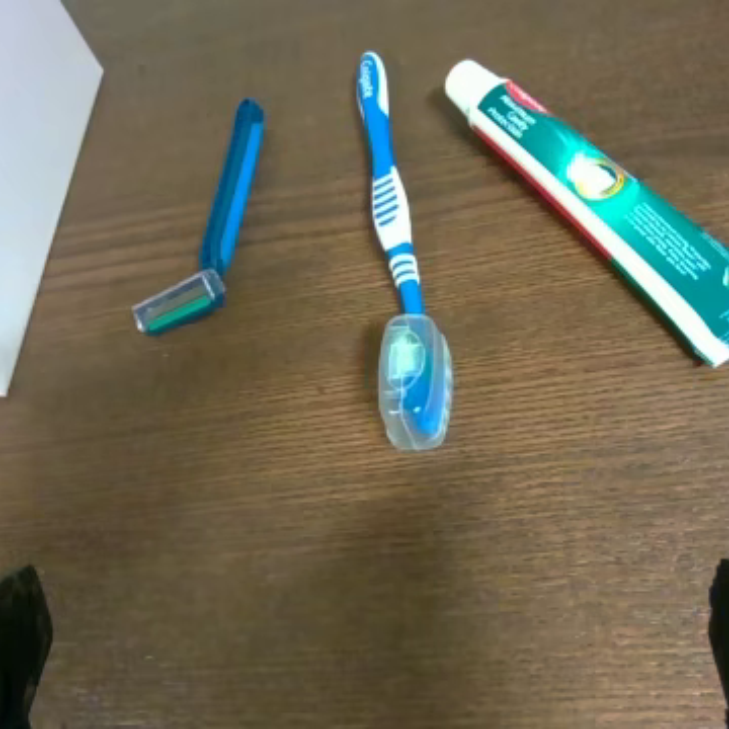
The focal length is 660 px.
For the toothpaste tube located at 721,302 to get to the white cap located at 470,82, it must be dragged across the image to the left.
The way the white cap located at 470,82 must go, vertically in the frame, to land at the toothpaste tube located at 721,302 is down.
